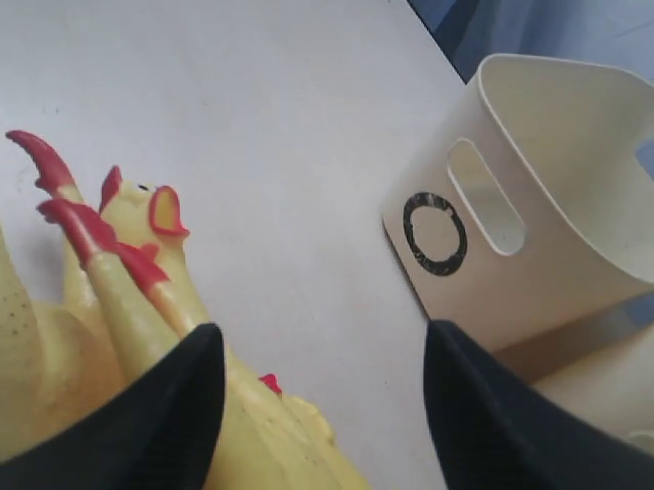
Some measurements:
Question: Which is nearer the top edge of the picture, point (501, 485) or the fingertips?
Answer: The fingertips

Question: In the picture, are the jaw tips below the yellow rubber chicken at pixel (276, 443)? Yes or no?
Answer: No

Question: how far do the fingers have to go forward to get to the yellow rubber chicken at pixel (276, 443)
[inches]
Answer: About 1.2 in

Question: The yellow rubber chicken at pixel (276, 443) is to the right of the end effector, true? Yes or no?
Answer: No

